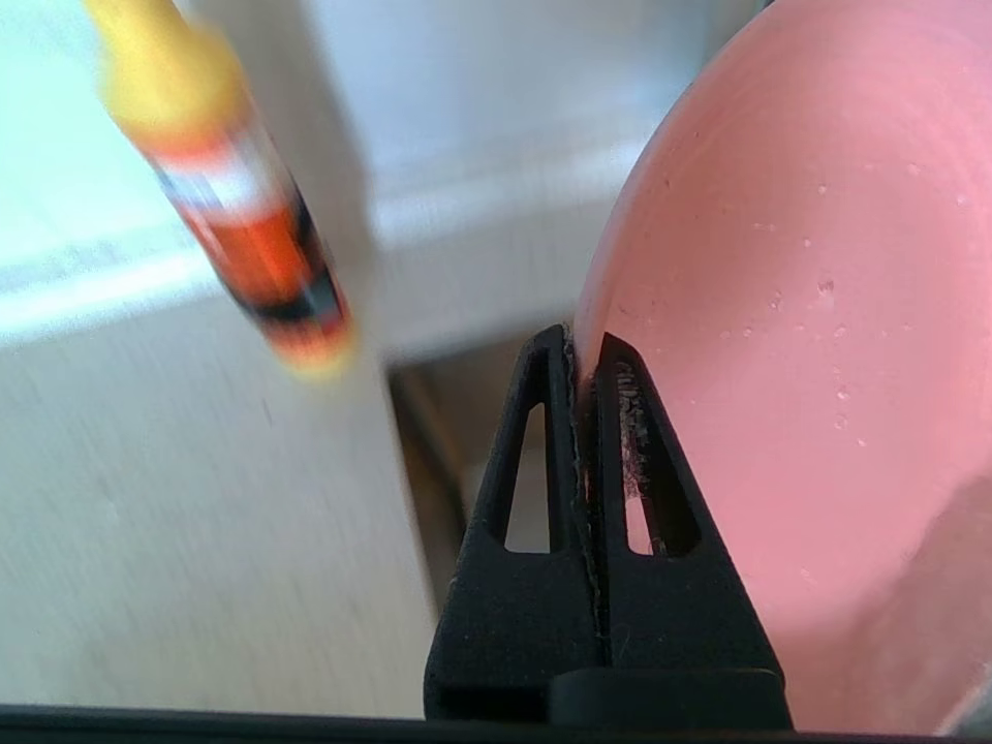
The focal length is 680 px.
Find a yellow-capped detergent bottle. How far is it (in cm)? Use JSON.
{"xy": [229, 195], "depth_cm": 31.7}
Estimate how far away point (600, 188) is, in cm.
49.2
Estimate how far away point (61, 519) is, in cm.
39.9
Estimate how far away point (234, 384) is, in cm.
43.9
